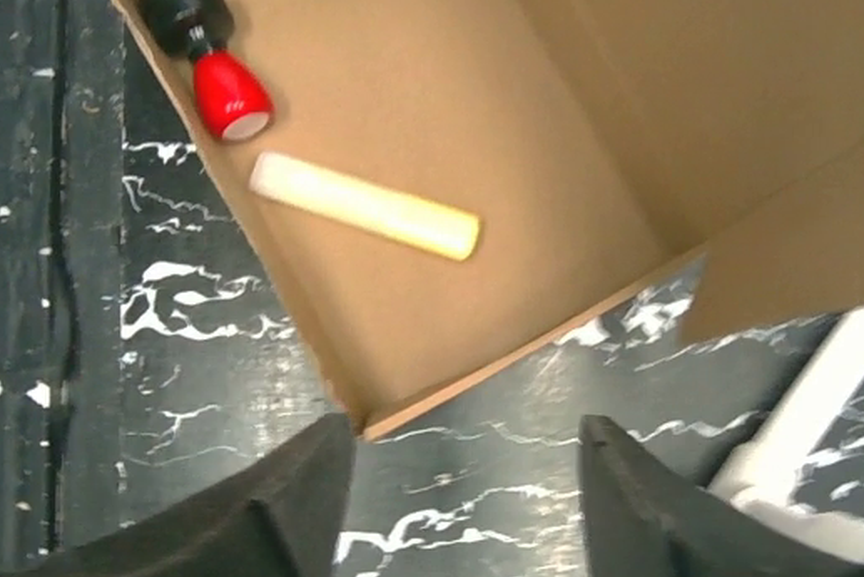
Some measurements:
For the fingertips, which is closer: the white pipe at (761, 470) or the cardboard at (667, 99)?
A) the white pipe B) the cardboard
Answer: B
